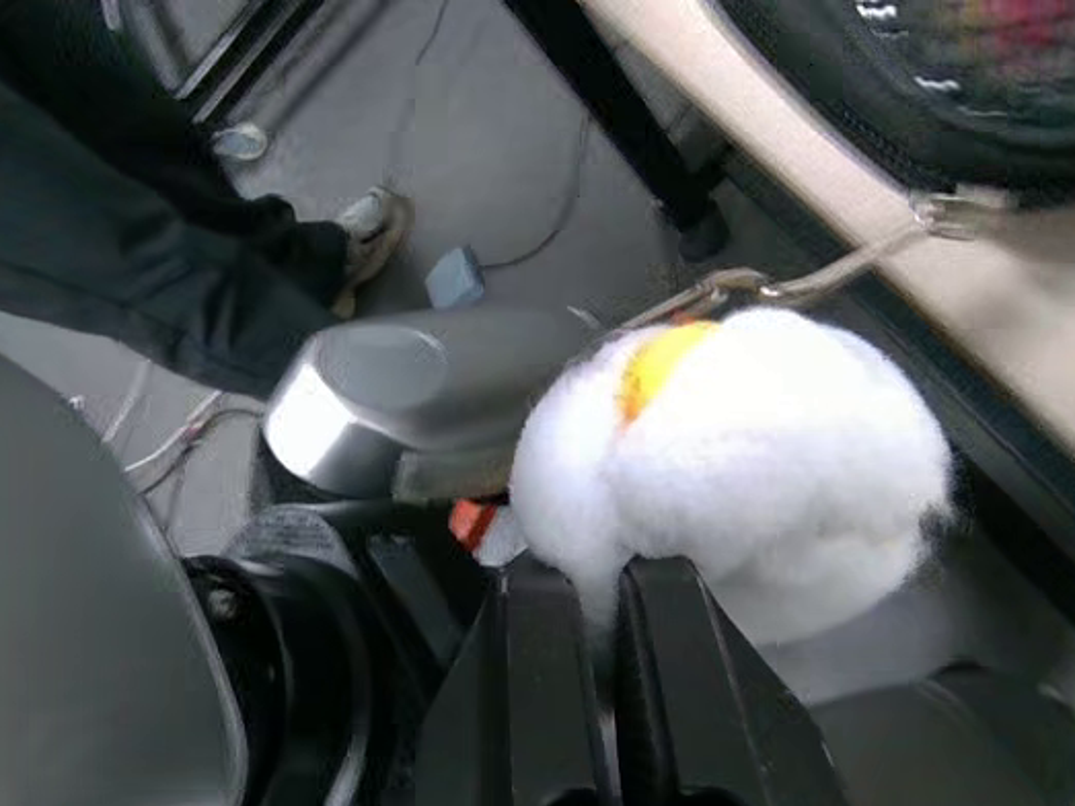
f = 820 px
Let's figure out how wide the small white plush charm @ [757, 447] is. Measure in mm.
about 53 mm
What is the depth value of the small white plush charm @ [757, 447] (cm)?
about 8.7 cm
